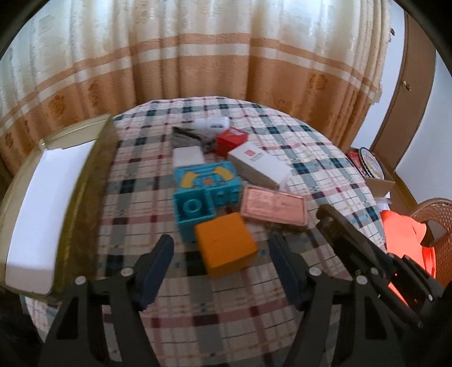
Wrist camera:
Query: Depth reading at the small white box at x=259, y=167? Answer in a sentence.
Result: Along the camera's viewing axis, the small white box at x=259, y=167 is 198 millimeters out.
Query: Based on this photo, what's the distance between the small white box at x=259, y=167 and the orange cube at x=228, y=249? Answer in a sentence.
Result: From the small white box at x=259, y=167 to the orange cube at x=228, y=249 it is 113 millimeters.
Query: The red box at x=233, y=138 — real length? Answer in a sentence.
Result: The estimate for the length of the red box at x=233, y=138 is 51 millimeters.
Query: Which object, the orange cube or the red box at x=233, y=138, has more distance to the camera? Answer in a sentence.
Result: From the camera's viewpoint, the farther of the orange cube and the red box at x=233, y=138 is the red box.
